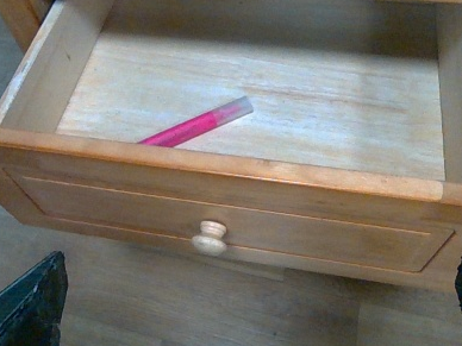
Along the tool axis, the pink marker sits beyond the tool tip by 30.4 cm.
Along the tool axis, the drawer at (397, 199) sits beyond the tool tip by 13.1 cm.
Along the tool axis, the round knob sits beyond the tool tip by 16.8 cm.
Laterally, the drawer at (397, 199) lies away from the gripper tips by 8.9 cm to the right.
In the photo, the round knob is found to the left of the gripper.
